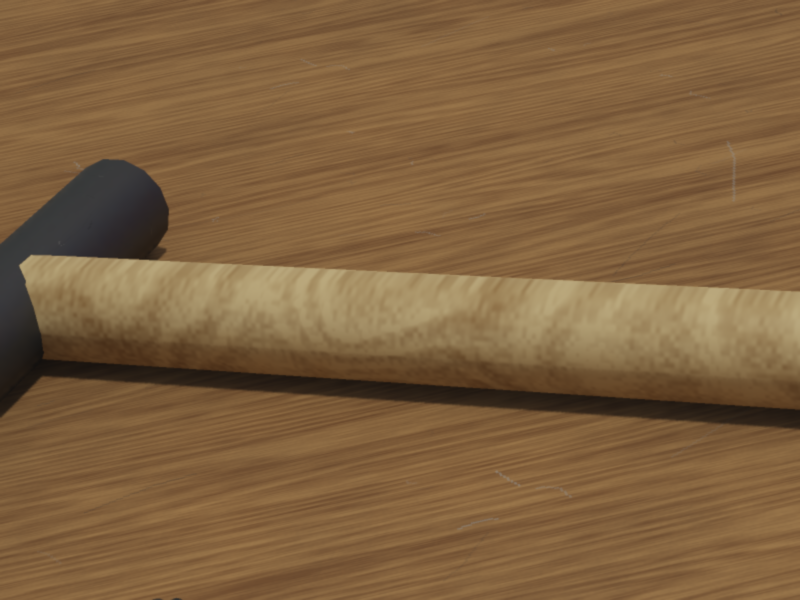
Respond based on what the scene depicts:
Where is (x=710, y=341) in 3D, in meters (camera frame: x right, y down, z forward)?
(0.064, 0.009, 0.524)

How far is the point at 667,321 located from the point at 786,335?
0.026 m

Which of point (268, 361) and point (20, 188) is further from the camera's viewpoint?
point (20, 188)

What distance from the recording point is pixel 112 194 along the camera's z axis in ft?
2.059

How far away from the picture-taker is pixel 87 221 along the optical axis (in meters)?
0.616

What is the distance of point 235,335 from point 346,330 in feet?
0.091

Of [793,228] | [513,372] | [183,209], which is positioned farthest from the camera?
[183,209]

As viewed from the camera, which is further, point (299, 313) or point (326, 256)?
point (326, 256)

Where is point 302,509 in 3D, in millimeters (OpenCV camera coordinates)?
(-20, 44, 526)

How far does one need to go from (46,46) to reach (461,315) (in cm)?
30.0

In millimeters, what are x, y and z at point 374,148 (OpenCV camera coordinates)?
(-7, -41, 693)

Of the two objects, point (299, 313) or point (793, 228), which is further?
point (793, 228)

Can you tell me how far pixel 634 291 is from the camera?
537 millimetres

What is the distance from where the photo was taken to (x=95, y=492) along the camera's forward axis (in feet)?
1.786

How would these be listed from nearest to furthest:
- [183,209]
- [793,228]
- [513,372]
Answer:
1. [513,372]
2. [793,228]
3. [183,209]

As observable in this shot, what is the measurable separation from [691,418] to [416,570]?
0.075 meters

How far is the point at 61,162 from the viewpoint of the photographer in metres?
0.716

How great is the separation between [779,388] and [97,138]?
0.273m

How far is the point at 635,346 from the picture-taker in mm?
530

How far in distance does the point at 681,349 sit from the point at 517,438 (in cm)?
4.1

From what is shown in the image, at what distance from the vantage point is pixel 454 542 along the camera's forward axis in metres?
0.506

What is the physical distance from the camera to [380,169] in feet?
2.229

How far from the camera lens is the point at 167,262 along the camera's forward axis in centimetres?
58.4
